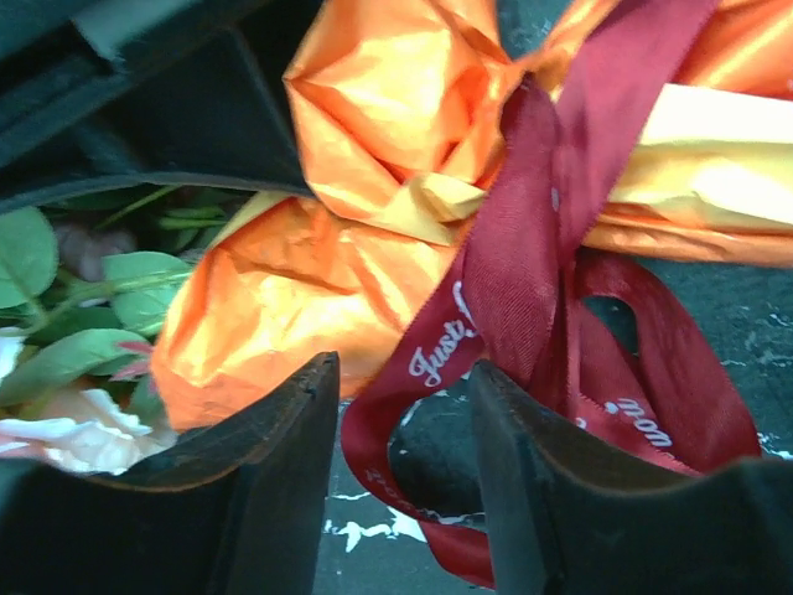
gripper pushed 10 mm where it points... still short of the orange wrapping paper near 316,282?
yes
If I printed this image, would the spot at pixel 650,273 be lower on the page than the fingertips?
no
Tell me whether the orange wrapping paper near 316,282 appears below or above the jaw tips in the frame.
above
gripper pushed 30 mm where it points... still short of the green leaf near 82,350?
no
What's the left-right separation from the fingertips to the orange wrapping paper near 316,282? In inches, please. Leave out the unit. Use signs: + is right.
-1.0
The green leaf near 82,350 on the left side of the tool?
yes
